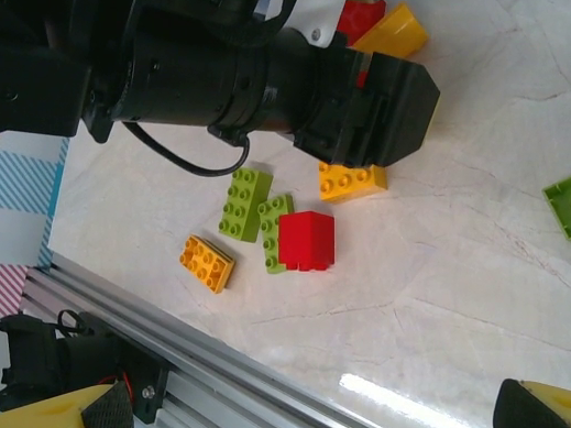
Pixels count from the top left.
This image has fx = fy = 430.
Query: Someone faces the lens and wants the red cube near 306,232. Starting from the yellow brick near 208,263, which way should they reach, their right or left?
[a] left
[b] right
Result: a
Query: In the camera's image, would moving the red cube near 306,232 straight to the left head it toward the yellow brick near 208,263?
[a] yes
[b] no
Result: a
